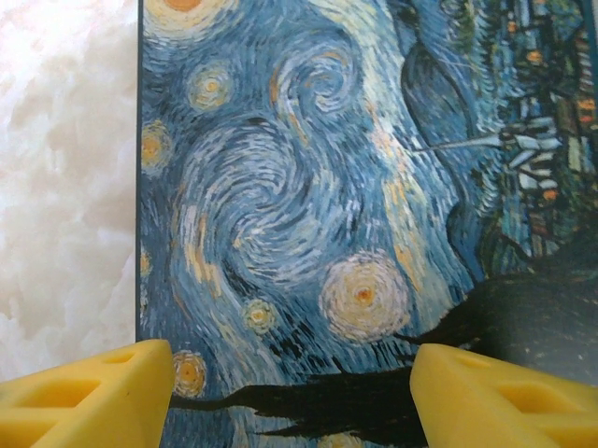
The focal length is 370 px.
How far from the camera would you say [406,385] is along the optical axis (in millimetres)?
92

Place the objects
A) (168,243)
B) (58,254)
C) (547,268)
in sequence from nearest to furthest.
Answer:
(547,268) < (168,243) < (58,254)

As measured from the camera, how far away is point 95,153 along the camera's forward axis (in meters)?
0.206

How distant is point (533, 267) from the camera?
8.8 centimetres

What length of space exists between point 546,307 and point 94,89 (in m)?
0.236

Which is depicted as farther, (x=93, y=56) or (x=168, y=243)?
(x=93, y=56)

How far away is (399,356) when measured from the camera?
0.093 meters

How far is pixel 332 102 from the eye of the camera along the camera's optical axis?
0.334 ft

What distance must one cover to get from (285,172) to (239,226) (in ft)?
0.066

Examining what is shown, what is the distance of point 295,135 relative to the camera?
10.3 cm

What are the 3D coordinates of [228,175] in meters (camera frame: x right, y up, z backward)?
(-0.019, 0.015, -0.107)

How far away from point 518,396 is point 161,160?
0.108 m

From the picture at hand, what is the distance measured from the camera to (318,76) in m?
0.103

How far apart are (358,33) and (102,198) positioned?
16.4cm

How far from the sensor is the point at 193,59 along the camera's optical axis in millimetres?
112

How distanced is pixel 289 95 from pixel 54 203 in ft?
0.568

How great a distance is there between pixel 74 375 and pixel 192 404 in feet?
0.132

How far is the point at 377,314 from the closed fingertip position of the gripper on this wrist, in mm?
24

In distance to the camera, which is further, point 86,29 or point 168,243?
point 86,29

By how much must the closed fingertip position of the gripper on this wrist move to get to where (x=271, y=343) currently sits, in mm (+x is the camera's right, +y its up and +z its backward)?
(-7, 2, -6)

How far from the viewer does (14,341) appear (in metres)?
0.207

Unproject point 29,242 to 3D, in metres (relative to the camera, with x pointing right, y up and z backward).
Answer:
(-0.153, -0.009, -0.211)

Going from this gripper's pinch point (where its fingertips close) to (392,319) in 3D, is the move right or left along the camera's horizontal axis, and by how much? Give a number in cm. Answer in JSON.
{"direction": "right", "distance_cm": 2.5}

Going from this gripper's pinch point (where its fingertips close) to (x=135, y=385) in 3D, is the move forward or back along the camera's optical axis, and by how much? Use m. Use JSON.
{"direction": "back", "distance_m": 0.021}

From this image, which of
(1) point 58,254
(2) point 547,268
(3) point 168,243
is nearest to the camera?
(2) point 547,268

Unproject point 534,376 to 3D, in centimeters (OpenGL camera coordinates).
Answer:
(4.8, -3.0, -7.3)

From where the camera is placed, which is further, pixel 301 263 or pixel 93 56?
pixel 93 56
